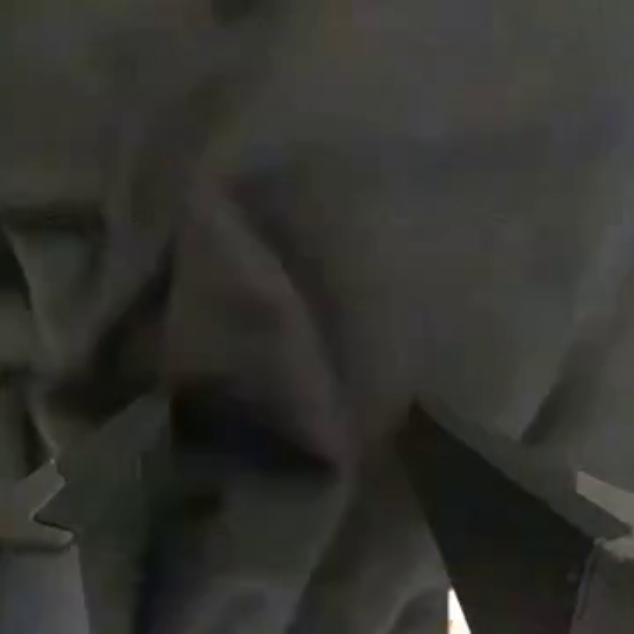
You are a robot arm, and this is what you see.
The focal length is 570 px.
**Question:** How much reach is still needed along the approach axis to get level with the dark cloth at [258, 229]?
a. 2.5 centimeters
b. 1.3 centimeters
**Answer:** a. 2.5 centimeters

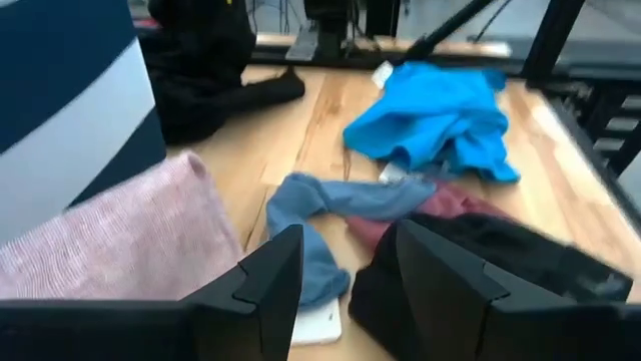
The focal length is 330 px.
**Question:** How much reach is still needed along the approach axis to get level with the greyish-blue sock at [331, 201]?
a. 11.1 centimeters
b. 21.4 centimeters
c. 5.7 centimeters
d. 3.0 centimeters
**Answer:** b. 21.4 centimeters

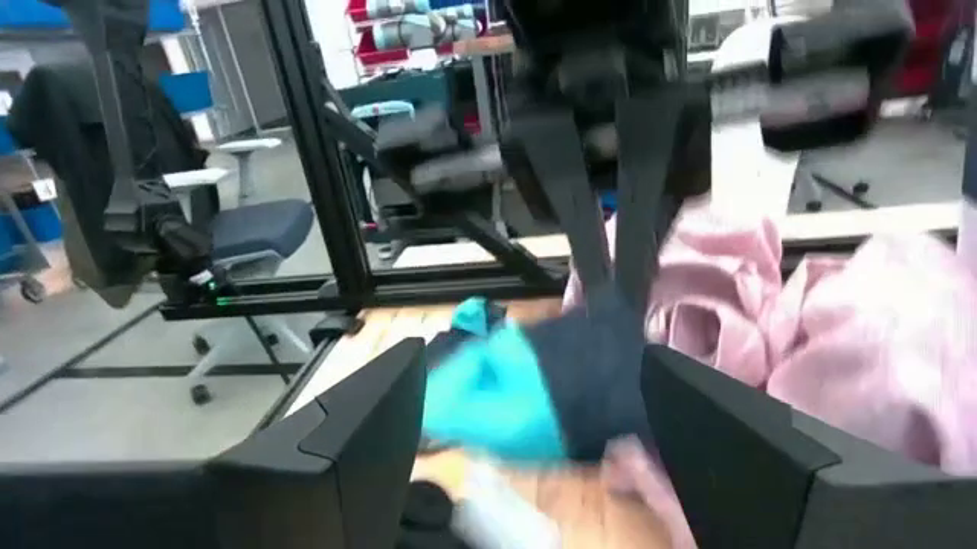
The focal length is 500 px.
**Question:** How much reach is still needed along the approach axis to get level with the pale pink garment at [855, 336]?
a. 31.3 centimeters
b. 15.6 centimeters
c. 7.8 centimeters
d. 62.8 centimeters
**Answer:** c. 7.8 centimeters

